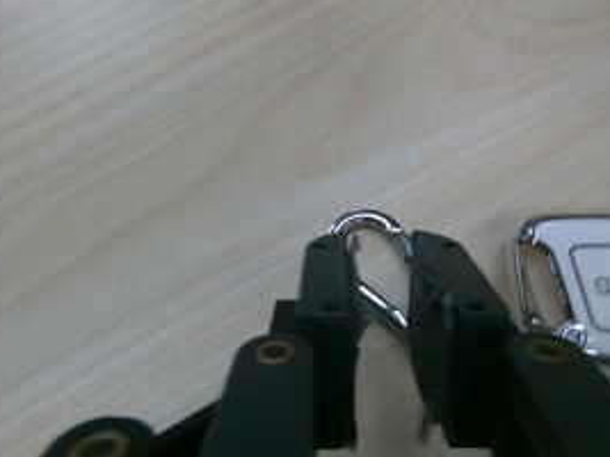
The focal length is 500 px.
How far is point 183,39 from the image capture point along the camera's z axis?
15.7cm

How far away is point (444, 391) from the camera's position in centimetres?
7.7

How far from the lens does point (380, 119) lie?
0.144m

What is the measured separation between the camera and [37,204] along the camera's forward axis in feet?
0.458

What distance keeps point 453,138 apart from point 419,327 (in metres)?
0.071

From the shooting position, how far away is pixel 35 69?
155mm

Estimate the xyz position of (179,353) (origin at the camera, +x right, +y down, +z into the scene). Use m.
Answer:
(-0.031, 0.031, 0.124)

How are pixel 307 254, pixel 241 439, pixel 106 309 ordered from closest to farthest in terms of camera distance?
1. pixel 241 439
2. pixel 307 254
3. pixel 106 309

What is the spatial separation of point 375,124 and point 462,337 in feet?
0.279

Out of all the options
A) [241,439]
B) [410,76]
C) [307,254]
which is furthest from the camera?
[410,76]

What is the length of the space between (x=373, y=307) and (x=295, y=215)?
0.116 feet

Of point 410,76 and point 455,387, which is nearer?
point 455,387

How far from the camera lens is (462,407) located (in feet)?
0.246

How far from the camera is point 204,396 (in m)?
0.121

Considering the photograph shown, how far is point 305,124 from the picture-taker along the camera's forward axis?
14.5 cm

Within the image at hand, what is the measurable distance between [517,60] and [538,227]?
0.214ft

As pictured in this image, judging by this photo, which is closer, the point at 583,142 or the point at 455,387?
the point at 455,387

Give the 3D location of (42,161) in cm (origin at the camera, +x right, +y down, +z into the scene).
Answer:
(-7.3, -1.9, 14.4)

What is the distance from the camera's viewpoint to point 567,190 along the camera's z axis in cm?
13.5

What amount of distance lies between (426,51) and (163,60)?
0.080m

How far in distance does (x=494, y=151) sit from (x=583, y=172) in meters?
0.026

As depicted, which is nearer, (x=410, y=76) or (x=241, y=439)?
(x=241, y=439)

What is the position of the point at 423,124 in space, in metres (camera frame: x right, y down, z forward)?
(0.035, -0.030, 0.143)
